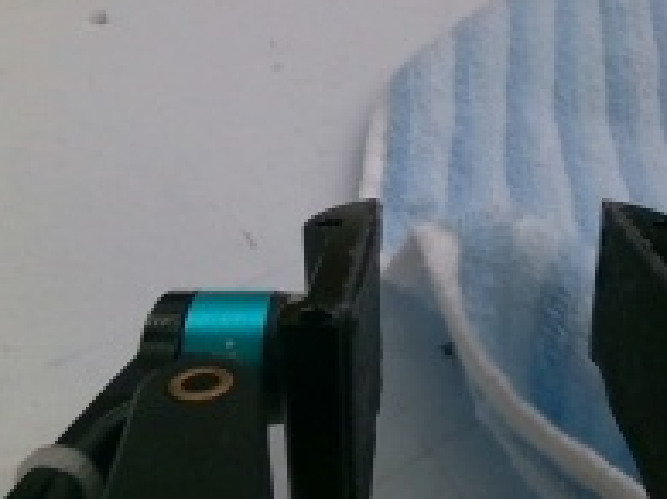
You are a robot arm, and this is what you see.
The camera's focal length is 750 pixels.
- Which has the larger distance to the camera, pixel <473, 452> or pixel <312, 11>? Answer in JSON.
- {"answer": "pixel <312, 11>"}
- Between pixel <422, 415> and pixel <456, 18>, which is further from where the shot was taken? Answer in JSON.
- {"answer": "pixel <456, 18>"}
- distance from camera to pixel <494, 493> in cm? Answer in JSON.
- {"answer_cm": 15.5}
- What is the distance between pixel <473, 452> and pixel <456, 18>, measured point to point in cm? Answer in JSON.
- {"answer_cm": 16.9}
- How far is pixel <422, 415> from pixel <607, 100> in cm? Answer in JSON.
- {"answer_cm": 12.3}
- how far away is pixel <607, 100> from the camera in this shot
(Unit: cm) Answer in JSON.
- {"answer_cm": 22.6}
